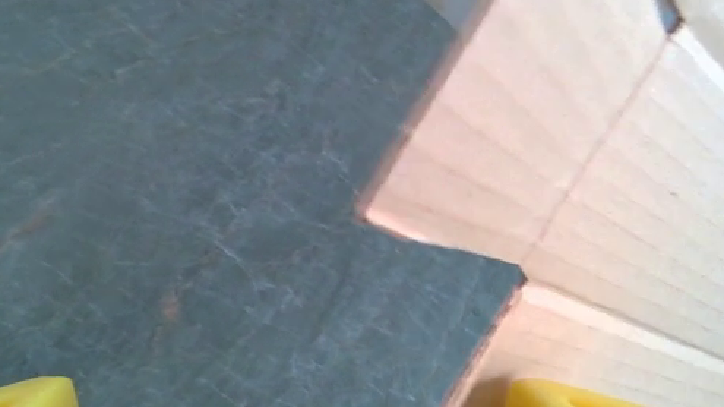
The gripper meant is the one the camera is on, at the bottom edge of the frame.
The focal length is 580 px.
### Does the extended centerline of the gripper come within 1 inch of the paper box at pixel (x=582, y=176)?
no

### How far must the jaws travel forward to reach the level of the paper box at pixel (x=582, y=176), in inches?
0.2 inches

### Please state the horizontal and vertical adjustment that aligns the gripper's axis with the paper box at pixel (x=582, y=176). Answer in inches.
right by 1.6 inches / up by 1.5 inches

